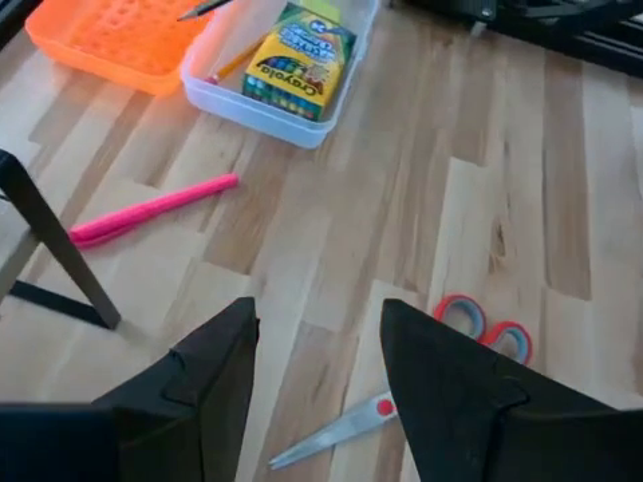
how far left right up down to get on the red-handled scissors near (359, 421)
Give it in cm.
right 3.7, then down 14.9
Whether the pink-red marker near (153, 212) is to the gripper's right. True or false?
false
tcp to the pink-red marker near (153, 212) along the approach axis, how far
Give it in cm. Number only.
22.1
find the forward offset of the red-handled scissors near (359, 421) from the fingertips along the gripper's axis
Give it in cm. Number only.
13.0
